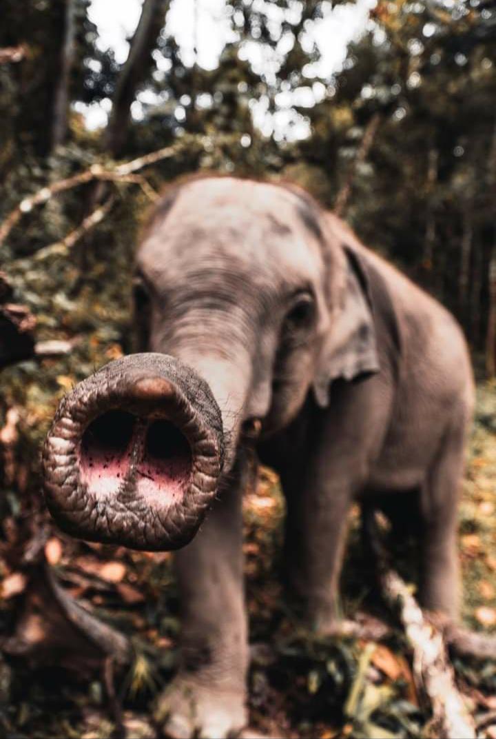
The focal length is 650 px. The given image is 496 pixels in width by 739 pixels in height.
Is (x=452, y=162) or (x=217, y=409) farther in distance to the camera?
(x=452, y=162)

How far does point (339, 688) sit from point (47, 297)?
3.13m

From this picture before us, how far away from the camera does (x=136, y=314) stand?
6.69ft

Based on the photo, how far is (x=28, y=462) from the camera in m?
2.28

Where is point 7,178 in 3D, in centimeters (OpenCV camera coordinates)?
(-195, -154, 523)

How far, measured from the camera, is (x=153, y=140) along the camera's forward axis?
771 centimetres

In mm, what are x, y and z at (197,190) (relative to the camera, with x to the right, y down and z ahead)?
(-168, -592, 2144)

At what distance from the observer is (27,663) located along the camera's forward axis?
202 cm

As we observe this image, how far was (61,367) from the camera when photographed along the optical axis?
427 centimetres

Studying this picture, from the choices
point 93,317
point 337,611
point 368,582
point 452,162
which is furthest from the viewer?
point 452,162

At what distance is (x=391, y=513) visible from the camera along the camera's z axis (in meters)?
3.69

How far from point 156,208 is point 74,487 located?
4.98 feet

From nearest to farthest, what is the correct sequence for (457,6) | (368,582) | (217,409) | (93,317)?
(217,409) < (368,582) < (457,6) < (93,317)

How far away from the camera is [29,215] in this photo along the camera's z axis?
5.56 m

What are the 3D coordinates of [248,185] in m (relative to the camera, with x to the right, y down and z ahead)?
(0.00, -0.62, 2.19)

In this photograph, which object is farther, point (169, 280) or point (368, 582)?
point (368, 582)

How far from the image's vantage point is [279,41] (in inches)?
247

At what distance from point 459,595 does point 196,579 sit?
66.9 inches

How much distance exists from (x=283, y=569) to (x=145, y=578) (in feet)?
2.09

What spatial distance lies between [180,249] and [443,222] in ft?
40.6

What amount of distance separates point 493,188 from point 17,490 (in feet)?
36.1

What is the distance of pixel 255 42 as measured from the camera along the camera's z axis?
6.11 meters
